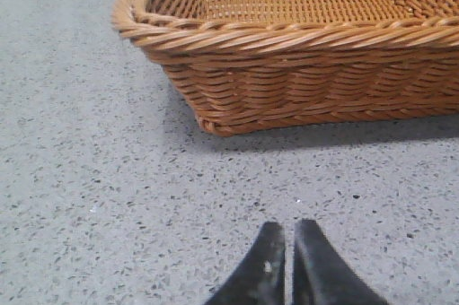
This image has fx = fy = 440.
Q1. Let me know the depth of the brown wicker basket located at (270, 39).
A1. 18.0 cm.

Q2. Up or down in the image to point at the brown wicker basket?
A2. Up.

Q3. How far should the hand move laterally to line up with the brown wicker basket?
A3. Left: 0.5 cm.

